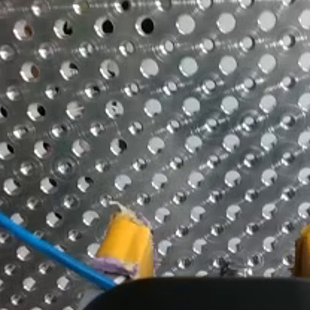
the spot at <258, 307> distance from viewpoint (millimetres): 78
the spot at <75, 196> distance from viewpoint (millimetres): 255
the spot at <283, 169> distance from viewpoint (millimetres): 233
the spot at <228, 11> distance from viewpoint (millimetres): 217
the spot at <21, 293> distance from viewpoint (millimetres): 276
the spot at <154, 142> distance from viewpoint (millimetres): 240
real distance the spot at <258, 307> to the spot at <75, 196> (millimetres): 187
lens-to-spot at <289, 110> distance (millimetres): 225
